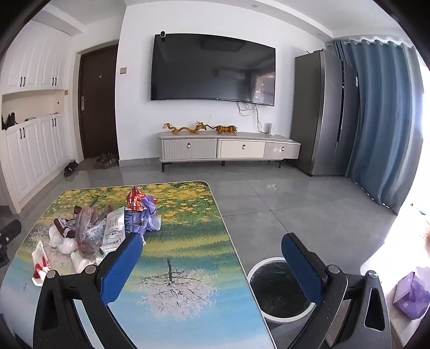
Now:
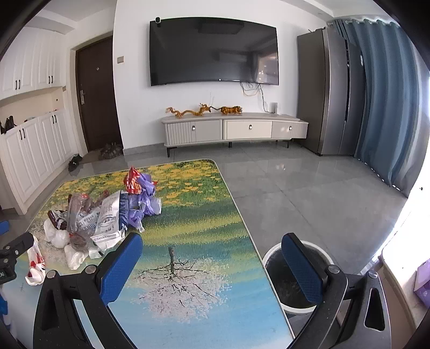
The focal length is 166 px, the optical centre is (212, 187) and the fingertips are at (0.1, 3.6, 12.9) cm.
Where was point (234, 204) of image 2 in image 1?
[224, 225]
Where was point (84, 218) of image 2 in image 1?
[91, 229]
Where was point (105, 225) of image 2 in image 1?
[112, 237]
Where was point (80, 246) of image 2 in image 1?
[88, 254]
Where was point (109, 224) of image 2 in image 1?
[116, 237]
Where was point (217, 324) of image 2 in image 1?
[207, 322]
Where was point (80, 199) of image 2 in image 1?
[89, 212]
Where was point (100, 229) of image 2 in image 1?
[108, 241]
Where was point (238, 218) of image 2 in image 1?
[226, 237]
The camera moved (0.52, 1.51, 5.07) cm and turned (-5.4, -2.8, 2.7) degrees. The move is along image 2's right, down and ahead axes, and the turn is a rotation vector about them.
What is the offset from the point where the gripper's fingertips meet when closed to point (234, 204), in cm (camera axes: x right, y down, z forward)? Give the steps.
Same point in image 1: (224, 225)
Lens distortion: small
Corrected for the turn = (224, 225) rotated by (5.4, 2.8, -2.7) degrees = (233, 208)
Shift in y = 208 - 204 = 4 px, too small to triangulate
Estimated depth ≈ 32.4 cm
Right of the camera = (x - centre x) · depth / focal length = (234 - 212) · 32.4 / 166 = 4.3 cm
Down from the camera = (y - centre y) · depth / focal length = (204 - 187) · 32.4 / 166 = 3.3 cm
Offset = (right, down, depth) - fingertips = (4.3, 3.3, 32.4) - (0.1, 3.6, 12.9) = (4.2, -0.3, 19.5) cm
Between the fingers? no
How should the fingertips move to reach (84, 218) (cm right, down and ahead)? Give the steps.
Same point in image 1: (91, 229)
Lens distortion: too large to triangulate
Estimated depth ≈ 23.9 cm
Right of the camera ≈ -23.9 cm
Down from the camera ≈ 5.8 cm
Offset = (right, down, depth) - fingertips = (-23.9, 5.8, 23.9) - (0.1, 3.6, 12.9) = (-24.0, 2.2, 11.0) cm
Between the fingers? no
